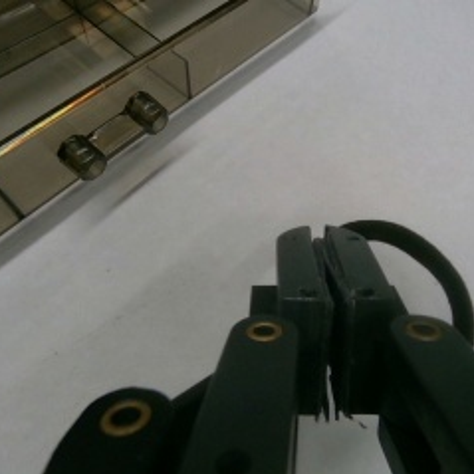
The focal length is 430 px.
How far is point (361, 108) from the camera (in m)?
0.174
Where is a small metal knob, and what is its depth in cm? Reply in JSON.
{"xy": [143, 110], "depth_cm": 13.4}
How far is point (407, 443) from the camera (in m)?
0.069
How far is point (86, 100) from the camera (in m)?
0.120
